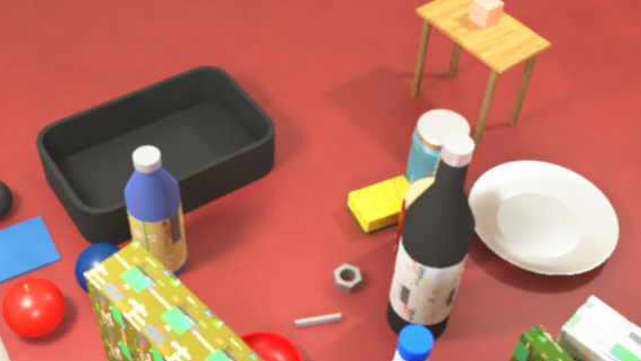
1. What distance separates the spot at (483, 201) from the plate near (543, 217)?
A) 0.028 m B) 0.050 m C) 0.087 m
C
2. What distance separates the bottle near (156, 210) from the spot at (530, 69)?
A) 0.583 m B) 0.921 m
A
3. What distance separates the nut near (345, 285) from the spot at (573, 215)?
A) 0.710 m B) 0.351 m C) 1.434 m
B
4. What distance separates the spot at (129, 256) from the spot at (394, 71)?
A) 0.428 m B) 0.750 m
B
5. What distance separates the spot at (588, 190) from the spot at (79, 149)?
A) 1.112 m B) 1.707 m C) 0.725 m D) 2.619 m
C
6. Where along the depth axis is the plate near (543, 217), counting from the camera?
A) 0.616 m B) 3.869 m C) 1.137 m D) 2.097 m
C
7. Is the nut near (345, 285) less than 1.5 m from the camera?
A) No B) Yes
B
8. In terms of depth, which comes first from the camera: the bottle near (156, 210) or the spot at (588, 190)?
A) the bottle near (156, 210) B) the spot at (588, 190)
A
